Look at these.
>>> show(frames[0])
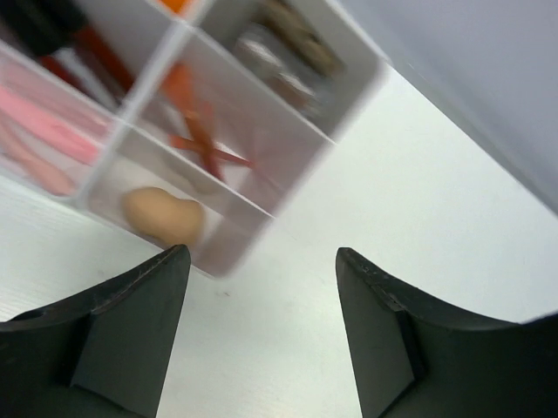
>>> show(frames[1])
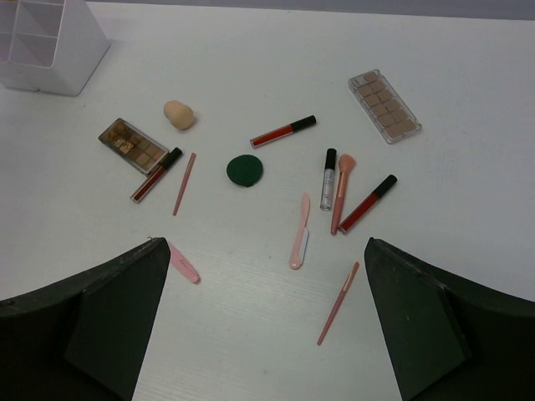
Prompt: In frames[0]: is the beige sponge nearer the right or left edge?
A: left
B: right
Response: A: left

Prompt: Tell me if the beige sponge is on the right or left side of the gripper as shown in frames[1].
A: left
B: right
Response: A: left

